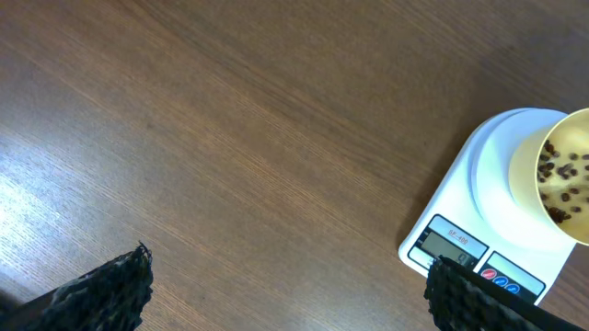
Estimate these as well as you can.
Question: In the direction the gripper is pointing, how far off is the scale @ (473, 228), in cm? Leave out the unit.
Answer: 17.8

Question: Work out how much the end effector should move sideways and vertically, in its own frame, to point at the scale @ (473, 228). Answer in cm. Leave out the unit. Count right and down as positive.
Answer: (18.5, 12.1)

